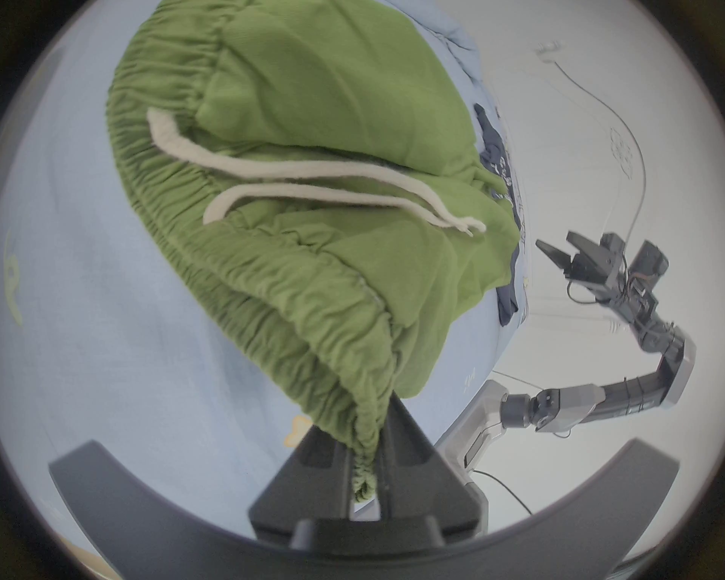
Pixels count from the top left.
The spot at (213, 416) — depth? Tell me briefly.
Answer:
I'd say 8.0 cm.
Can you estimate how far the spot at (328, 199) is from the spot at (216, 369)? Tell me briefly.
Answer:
That's roughly 10.8 cm.
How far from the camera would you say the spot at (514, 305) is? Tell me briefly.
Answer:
Its depth is about 44.9 cm.
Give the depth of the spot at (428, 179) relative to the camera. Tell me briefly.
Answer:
About 13.0 cm from the camera.
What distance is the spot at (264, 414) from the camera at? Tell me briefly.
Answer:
Around 9.9 cm.
